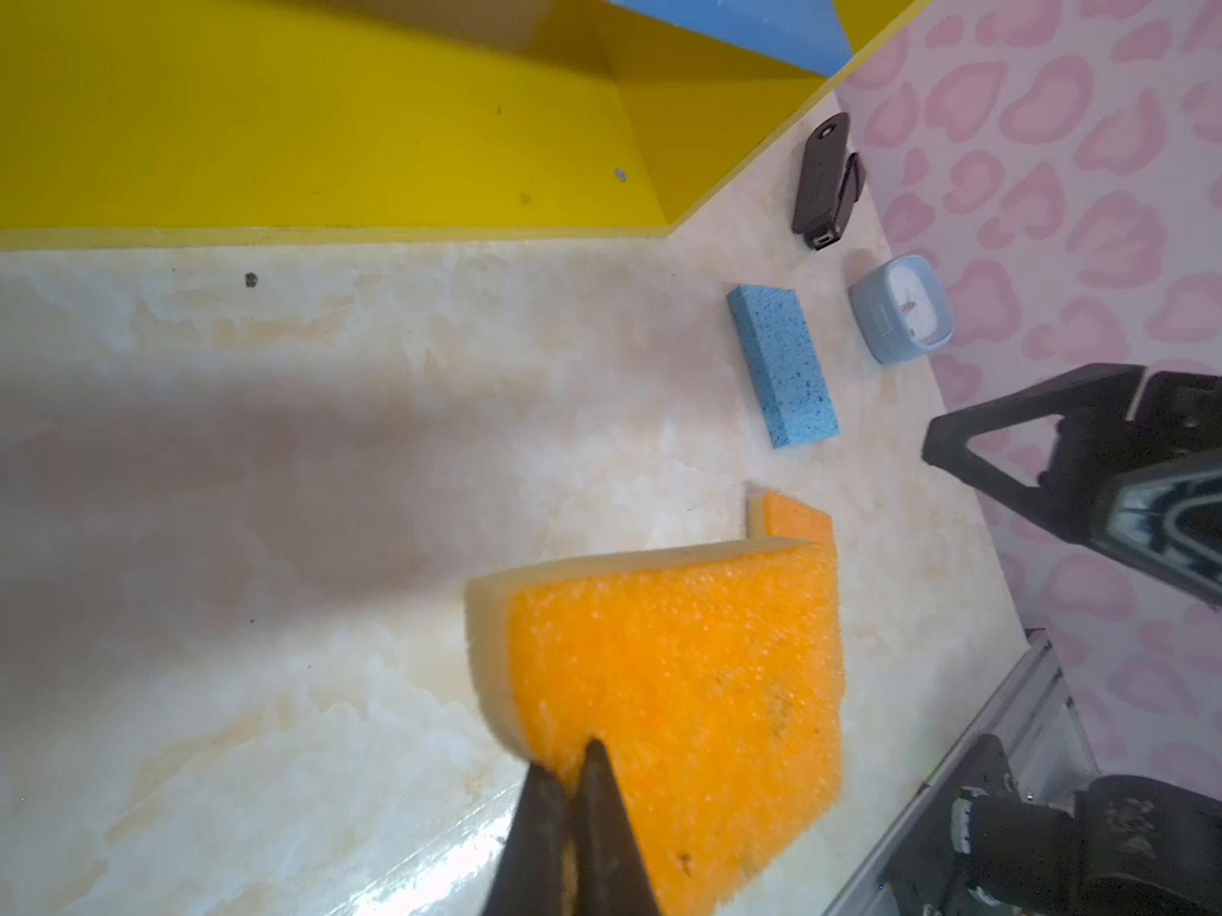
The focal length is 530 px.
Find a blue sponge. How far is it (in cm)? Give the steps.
Position in the image: (766, 308)
Endpoints: (759, 286), (808, 442)
Apparent size = sqrt((808 - 759)^2 + (442 - 286)^2) = 164 px
Actual size: about 12.0 cm
Depth = focal length * actual size / apparent size = 530 * 12.0 / 164 = 38.8 cm
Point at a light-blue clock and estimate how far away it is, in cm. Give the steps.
Position in the image: (901, 305)
Endpoints: (882, 265), (921, 355)
Apparent size = sqrt((921 - 882)^2 + (355 - 265)^2) = 98 px
Actual size: about 8.7 cm
Depth = focal length * actual size / apparent size = 530 * 8.7 / 98 = 47.1 cm
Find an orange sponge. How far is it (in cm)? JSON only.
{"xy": [672, 654], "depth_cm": 10.3}
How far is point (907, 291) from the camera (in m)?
0.513
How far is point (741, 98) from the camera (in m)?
0.309
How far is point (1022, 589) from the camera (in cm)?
60.9
